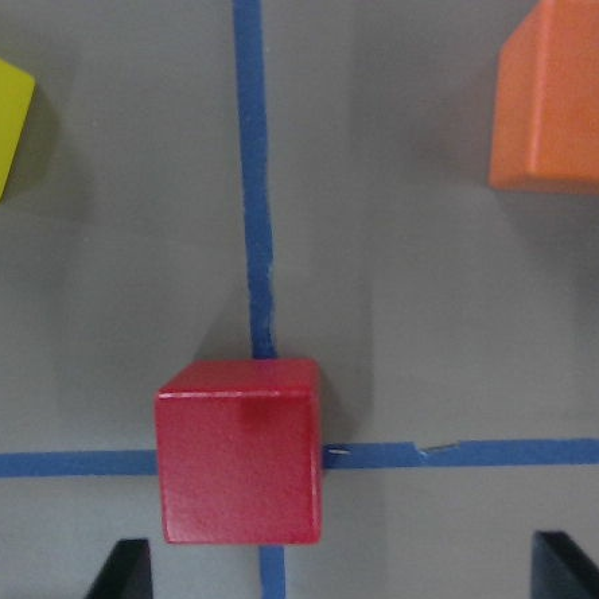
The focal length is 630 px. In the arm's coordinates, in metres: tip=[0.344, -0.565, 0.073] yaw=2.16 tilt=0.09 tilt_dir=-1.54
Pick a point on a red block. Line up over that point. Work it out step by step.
Red block: pixel (238, 436)
Going straight down, the gripper lands at: (338, 462)
Offset right in the picture: about -0.030 m
Offset up in the picture: about 0.021 m
Picture right, in the arm's axes = (cos(yaw), sin(yaw)) = (cos(2.16), sin(2.16)) = (-0.556, 0.831)
Picture up, in the arm's axes = (-sin(yaw), cos(yaw)) = (-0.831, -0.556)
Move = offset right * picture right + offset up * picture up = -0.030 * (-0.556, 0.831) + 0.021 * (-0.831, -0.556) = (-0.001, -0.037) m
Goal = tip + move = (0.344, -0.565) + (-0.001, -0.037) = (0.343, -0.602) m
Distance to move = sqrt((-0.001)^2 + (-0.037)^2) = 0.037 m
Lined up already (within 0.02 m)? 0.037 >= 0.02, so no
